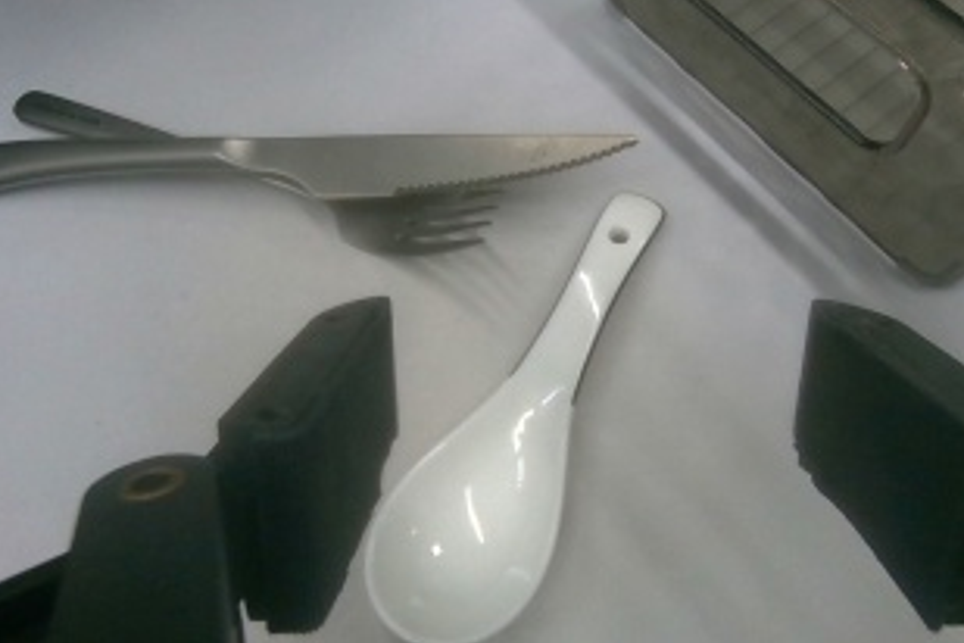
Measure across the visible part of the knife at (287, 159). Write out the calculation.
Actual span ~ 1.5 cm
Endpoints: (287, 138), (287, 188)
Span in the image = 188 - 138 = 50 px
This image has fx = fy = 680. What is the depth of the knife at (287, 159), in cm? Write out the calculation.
Distance = focal length * actual span / span in the image = 680 * 1.5 / 50 = 20.4 cm
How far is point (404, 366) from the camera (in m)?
0.196
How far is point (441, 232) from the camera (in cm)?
20.6
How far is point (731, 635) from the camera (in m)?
0.164
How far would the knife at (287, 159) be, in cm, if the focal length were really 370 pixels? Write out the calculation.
Distance = focal length * actual span / span in the image = 370 * 1.5 / 50 = 11.1 cm
